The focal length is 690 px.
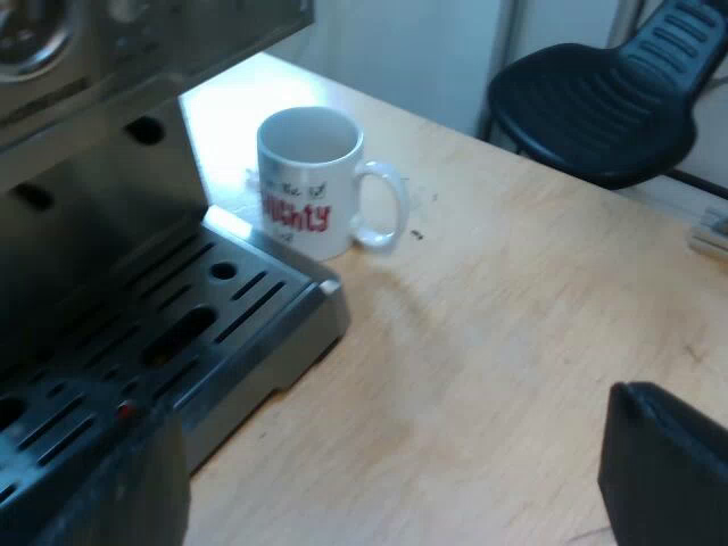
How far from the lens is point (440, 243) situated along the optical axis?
57.7 centimetres

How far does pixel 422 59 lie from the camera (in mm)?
1412

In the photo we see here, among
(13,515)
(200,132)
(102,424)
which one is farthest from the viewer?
(200,132)

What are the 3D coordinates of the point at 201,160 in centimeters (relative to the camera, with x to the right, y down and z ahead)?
(-15.8, -11.9, 63.8)

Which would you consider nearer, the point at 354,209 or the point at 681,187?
the point at 354,209

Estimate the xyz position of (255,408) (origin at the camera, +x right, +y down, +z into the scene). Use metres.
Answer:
(-0.077, 0.077, 0.449)

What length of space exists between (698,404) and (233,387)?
31.2 cm

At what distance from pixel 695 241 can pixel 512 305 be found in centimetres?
18.3

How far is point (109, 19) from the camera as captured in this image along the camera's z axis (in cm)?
24.4

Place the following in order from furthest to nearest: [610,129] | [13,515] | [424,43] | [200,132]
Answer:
[424,43] > [610,129] > [200,132] > [13,515]

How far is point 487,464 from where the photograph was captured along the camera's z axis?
431 mm

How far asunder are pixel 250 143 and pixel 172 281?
0.836 ft

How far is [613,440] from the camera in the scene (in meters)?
0.116

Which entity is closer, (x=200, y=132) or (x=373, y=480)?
(x=373, y=480)

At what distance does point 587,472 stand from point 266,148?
1.049 ft

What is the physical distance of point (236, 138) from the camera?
66.8 cm

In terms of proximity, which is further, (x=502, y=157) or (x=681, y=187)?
(x=681, y=187)

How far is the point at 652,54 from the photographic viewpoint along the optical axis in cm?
112.9

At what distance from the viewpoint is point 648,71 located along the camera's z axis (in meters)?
1.129

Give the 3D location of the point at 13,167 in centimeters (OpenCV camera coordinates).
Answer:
(-12.3, -4.2, 23.7)

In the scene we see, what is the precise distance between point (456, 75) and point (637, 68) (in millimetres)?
364

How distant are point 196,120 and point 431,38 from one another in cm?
81.6

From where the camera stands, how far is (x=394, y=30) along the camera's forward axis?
4.613ft
